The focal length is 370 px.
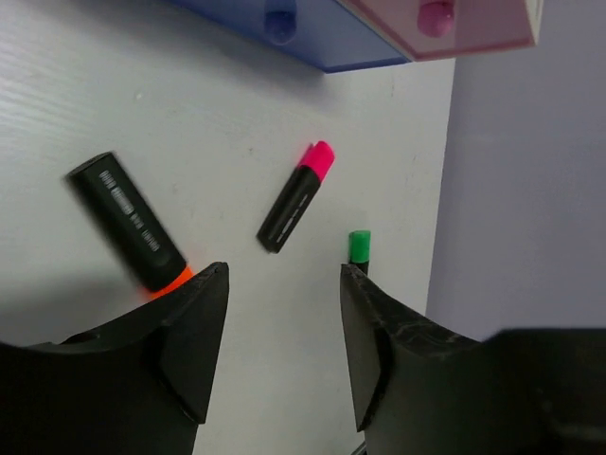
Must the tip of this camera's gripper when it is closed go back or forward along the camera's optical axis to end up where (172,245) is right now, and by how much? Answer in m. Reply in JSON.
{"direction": "forward", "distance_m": 0.055}

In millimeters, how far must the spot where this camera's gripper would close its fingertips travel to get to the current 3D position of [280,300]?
173

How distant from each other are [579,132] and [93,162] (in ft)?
2.40

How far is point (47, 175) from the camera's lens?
0.536 feet

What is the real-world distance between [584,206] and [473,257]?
191 millimetres

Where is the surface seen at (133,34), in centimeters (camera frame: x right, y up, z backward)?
(-8.3, 10.0, -18.8)

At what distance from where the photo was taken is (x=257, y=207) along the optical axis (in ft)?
0.92

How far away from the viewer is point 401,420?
0.06 m

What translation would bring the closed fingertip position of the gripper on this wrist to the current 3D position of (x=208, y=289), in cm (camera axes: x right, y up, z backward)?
(-2.2, -0.2, 3.1)

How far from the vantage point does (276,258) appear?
1.001ft

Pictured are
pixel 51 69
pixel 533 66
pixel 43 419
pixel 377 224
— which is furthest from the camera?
pixel 533 66

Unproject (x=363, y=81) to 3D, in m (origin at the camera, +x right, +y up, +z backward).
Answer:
(0.072, 0.160, -0.394)

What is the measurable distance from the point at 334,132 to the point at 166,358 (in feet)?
1.02

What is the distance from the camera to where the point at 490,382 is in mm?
41

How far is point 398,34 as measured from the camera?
0.759 ft

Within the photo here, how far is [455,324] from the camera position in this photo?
71.1 centimetres

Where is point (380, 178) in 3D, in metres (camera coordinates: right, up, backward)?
(0.104, 0.064, -0.458)

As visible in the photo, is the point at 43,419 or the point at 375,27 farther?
the point at 375,27

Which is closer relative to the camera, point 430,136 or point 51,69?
point 51,69

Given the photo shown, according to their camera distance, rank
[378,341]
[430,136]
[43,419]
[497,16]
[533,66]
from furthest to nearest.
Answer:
1. [533,66]
2. [430,136]
3. [497,16]
4. [378,341]
5. [43,419]

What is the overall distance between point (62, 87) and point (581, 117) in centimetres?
74.5

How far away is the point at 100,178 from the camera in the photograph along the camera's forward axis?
171 millimetres

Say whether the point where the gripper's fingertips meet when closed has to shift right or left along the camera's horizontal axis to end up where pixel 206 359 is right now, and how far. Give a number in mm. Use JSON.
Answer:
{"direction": "left", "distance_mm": 23}

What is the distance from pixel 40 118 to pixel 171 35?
0.09m

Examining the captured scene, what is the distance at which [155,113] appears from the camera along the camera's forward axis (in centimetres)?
20.3

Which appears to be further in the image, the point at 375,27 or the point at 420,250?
the point at 420,250

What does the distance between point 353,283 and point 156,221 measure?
0.12 m
